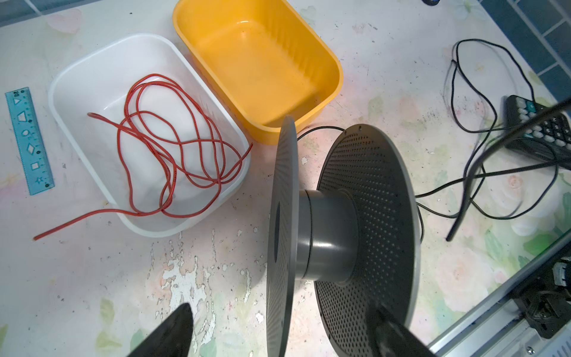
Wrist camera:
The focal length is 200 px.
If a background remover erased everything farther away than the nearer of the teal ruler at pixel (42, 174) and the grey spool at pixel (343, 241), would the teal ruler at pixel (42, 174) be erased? yes
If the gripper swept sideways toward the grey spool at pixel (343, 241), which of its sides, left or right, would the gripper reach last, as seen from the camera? right
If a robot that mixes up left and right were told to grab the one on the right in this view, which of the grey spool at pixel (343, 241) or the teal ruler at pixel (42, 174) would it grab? the teal ruler
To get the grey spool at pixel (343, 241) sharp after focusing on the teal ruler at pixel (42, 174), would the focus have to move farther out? no
